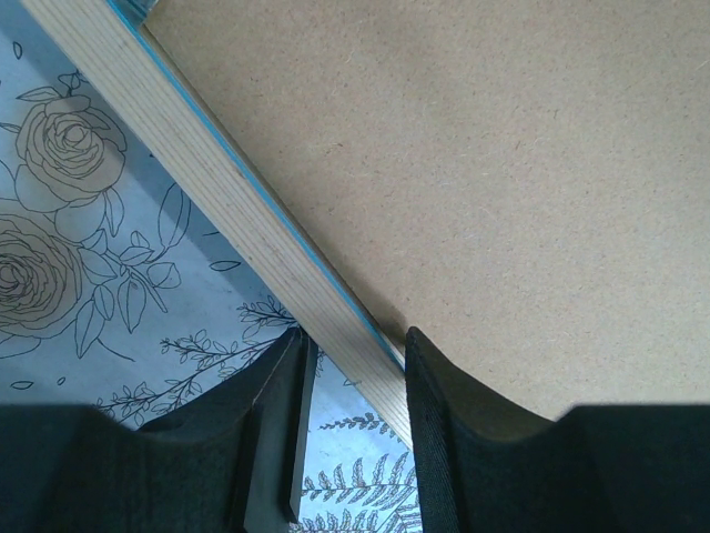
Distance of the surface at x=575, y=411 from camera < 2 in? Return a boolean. True
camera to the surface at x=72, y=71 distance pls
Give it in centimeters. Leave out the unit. 12.3
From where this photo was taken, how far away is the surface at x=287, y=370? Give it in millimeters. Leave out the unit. 106
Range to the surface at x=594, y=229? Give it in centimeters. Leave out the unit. 15.0
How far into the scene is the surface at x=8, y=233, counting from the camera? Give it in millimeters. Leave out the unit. 132
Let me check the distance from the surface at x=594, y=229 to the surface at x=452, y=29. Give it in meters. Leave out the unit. 0.076
